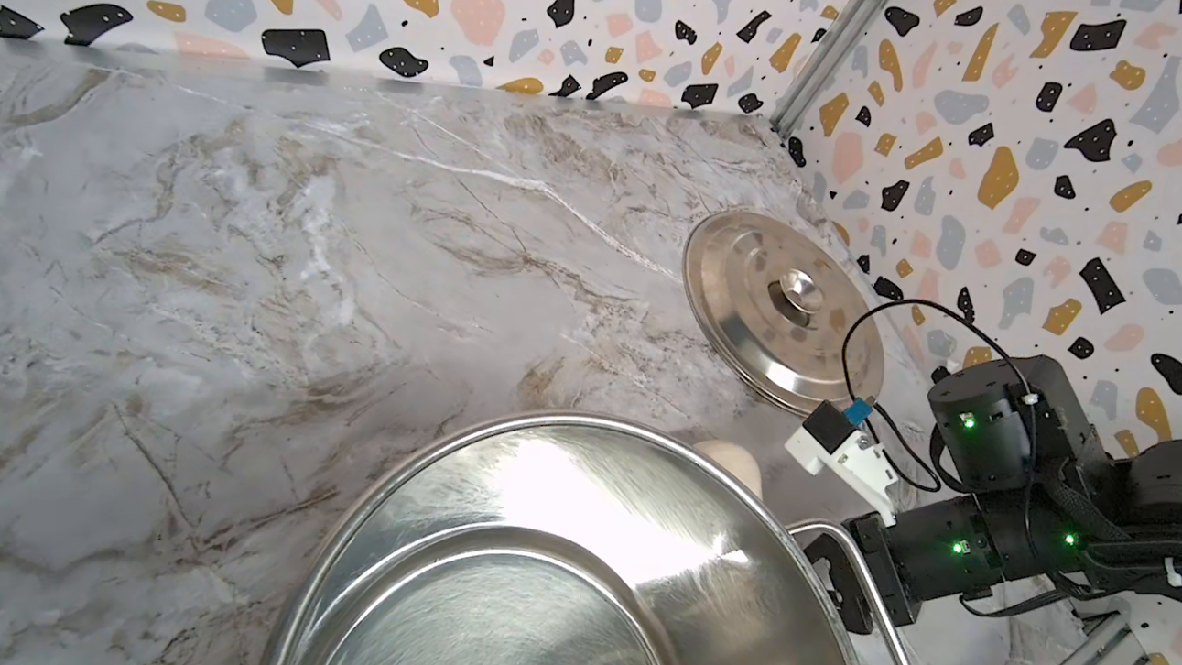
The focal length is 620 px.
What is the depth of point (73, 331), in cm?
38.0
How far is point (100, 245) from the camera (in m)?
0.41
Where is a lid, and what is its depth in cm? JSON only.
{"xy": [779, 303], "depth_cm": 65.6}
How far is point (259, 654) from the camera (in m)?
0.34
